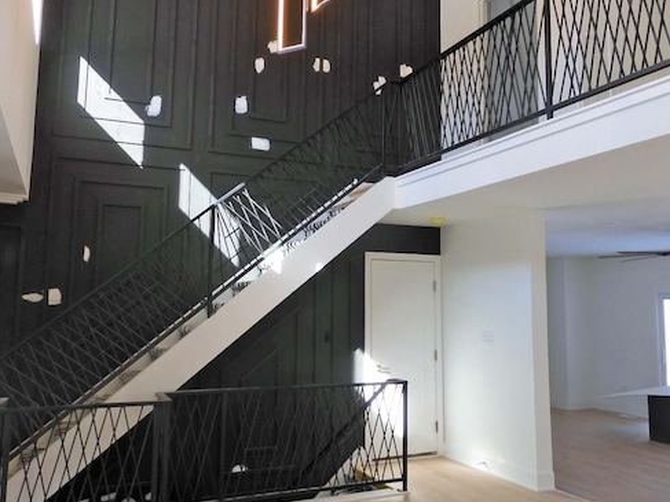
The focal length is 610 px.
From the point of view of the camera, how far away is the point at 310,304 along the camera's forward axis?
667cm

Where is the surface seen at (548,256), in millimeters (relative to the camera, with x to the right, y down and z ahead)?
(3728, 96, 10455)

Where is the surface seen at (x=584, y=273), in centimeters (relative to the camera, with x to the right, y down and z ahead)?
(443, 39, 1061)

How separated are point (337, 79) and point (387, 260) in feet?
7.19

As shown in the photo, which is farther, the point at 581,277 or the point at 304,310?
the point at 581,277

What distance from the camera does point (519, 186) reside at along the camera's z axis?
15.1ft

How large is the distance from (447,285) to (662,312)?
4660 mm

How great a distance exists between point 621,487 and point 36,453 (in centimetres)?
518

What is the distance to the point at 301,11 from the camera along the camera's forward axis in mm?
6120

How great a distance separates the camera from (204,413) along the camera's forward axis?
6104 millimetres

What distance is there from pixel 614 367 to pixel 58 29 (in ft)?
31.0

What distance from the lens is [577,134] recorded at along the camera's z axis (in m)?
3.68

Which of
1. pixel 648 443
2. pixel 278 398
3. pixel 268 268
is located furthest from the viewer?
pixel 648 443

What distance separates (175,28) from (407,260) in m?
3.55

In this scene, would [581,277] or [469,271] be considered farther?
[581,277]

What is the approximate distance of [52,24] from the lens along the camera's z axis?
5947 millimetres

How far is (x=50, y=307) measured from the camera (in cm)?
571

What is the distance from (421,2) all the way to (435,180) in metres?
3.45

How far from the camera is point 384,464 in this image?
656cm

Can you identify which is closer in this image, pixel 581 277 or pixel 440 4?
pixel 440 4

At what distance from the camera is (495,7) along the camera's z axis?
275 inches

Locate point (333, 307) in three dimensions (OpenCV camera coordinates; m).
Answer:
(-0.01, 0.62, 6.76)

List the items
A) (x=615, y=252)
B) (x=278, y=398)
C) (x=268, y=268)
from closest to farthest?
(x=268, y=268) < (x=278, y=398) < (x=615, y=252)
